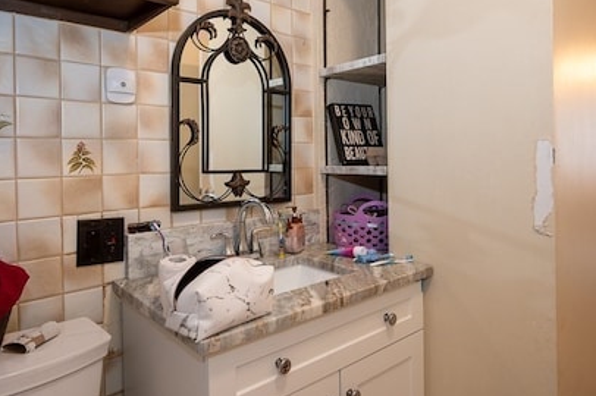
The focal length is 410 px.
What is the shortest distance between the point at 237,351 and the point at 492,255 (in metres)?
0.74

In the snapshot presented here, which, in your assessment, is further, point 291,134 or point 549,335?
point 291,134

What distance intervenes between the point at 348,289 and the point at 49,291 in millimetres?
767

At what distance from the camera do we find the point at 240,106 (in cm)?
138

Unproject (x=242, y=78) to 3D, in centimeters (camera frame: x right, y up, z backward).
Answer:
(-19, 42, -137)

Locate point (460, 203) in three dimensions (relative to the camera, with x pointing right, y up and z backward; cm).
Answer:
(46, -1, -122)

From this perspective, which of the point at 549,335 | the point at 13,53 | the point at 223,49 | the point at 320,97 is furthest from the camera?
the point at 320,97

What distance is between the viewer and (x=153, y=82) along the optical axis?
1161 mm

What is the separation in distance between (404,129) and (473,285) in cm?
50

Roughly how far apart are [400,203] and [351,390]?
576 mm

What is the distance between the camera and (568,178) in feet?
3.69

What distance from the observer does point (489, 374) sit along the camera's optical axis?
1219 mm

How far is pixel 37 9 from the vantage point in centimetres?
94

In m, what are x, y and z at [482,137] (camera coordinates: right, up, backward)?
(0.50, 0.17, -1.15)

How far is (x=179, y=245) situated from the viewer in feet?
4.05

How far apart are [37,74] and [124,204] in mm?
406

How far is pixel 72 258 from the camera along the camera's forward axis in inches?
41.6

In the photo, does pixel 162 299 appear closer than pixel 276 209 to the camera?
Yes

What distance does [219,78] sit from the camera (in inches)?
51.6

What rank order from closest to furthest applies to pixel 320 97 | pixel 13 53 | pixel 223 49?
pixel 13 53 → pixel 223 49 → pixel 320 97

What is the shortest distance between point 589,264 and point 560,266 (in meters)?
0.25

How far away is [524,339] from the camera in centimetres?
114

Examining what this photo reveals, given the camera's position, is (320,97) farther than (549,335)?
Yes
